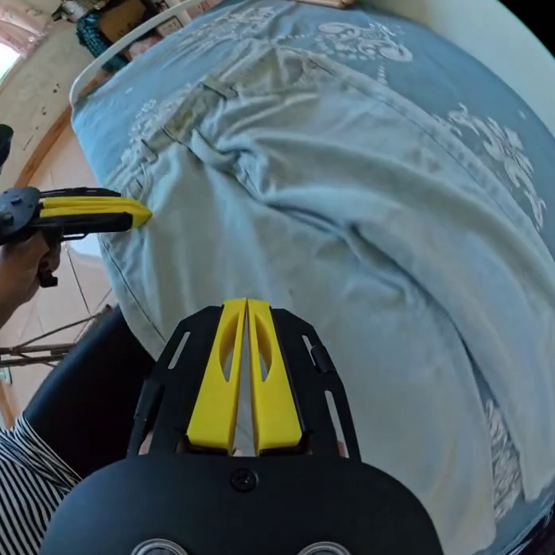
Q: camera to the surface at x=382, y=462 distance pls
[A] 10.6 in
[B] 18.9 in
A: [A]
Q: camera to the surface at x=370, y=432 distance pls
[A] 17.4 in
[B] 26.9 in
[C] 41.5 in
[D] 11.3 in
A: [D]
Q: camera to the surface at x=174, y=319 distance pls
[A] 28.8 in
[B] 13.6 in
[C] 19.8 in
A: [B]
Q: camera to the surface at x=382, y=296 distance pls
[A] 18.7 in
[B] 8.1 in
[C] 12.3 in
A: [C]
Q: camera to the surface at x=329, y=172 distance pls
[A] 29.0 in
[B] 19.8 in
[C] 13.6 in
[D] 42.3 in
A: [C]
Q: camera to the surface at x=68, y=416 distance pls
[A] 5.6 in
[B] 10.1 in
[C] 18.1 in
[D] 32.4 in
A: [B]
